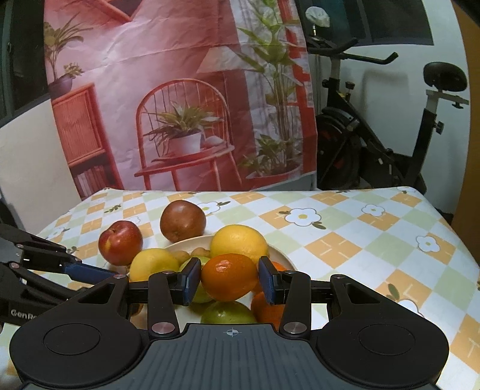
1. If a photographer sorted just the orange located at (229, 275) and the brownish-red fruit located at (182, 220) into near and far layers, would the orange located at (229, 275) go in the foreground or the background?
the foreground
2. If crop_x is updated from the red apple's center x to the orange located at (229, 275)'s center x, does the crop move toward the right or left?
right
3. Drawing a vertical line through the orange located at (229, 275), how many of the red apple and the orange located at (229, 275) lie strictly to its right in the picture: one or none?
none
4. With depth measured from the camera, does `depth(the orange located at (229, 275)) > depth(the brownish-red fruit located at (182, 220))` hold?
no
